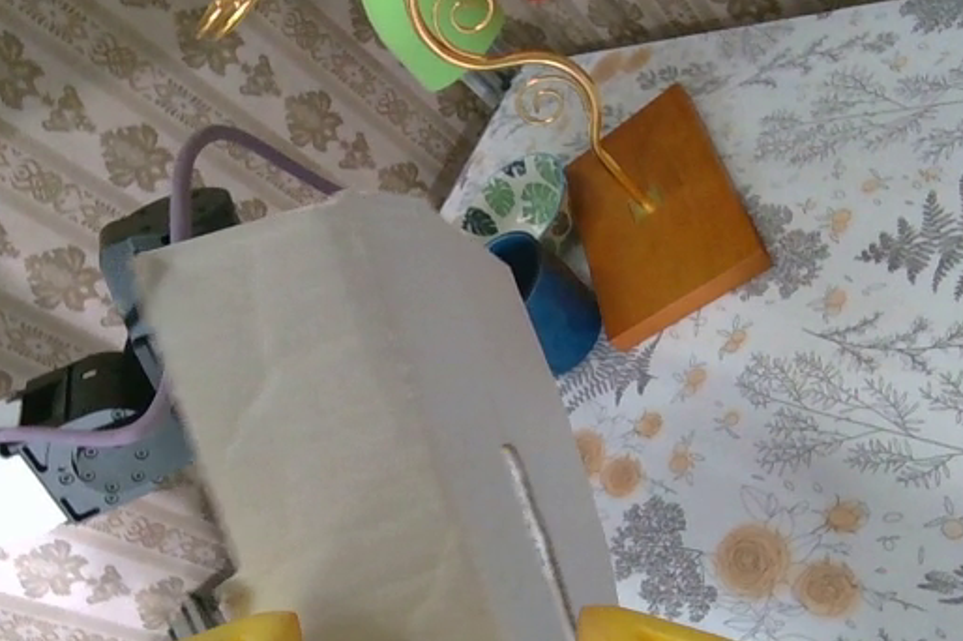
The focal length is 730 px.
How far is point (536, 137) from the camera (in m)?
0.757
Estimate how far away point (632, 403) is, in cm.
51.3
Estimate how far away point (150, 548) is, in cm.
82.7
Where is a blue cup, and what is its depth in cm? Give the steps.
Pixel: (561, 312)
Opposite edges: (520, 231), (585, 356)
Apparent span = sqrt((585 - 520)^2 + (356 - 231)^2) = 141 px
True span: about 10.6 cm
Distance = focal length * true span / apparent span = 730 * 10.6 / 141 = 54.9 cm
